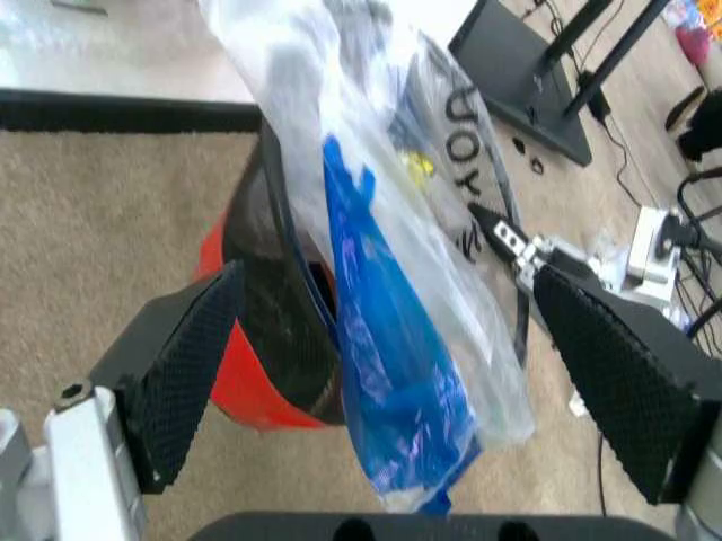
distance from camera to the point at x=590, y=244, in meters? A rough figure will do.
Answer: 1.20 meters
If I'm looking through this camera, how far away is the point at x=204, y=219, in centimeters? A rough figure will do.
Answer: 56 centimeters
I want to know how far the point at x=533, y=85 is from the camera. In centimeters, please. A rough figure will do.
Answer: 120 centimeters
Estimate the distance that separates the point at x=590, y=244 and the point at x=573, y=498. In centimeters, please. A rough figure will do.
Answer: 68 centimeters
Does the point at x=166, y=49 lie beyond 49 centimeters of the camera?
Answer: nope
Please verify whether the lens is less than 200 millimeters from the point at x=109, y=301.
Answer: nope
